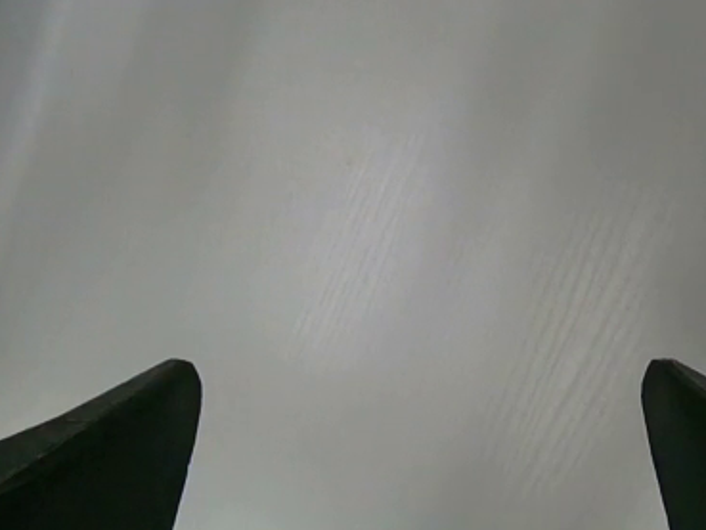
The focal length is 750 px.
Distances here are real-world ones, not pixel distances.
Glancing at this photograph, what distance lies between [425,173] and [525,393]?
4.55 inches

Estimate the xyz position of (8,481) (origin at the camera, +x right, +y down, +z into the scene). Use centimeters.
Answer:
(-4.0, 2.5, 9.1)

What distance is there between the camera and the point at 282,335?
1.365ft

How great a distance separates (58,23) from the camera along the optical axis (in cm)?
50.5

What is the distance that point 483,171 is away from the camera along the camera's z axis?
35.0 cm

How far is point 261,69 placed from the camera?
412mm

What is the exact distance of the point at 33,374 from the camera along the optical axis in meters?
0.54

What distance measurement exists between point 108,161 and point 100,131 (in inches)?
0.81

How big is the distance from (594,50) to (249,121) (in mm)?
188

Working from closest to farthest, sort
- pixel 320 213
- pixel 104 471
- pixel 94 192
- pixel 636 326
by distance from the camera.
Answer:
pixel 104 471, pixel 636 326, pixel 320 213, pixel 94 192

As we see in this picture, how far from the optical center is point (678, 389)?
12.7cm

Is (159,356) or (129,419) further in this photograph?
(159,356)

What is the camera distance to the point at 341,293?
1.289 ft

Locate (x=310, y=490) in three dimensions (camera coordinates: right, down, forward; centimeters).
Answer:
(-2.2, 12.3, 41.3)

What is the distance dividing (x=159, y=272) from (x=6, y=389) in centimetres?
17.6

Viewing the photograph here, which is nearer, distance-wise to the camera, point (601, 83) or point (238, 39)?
point (601, 83)

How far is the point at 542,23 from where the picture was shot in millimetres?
332

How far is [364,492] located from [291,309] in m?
0.10

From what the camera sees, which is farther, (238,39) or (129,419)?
(238,39)

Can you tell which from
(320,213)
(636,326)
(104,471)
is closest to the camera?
(104,471)

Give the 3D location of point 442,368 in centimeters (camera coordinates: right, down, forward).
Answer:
(4.5, 5.1, 36.4)

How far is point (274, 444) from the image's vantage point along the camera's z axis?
1.391 feet

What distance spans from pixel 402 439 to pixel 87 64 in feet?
1.01
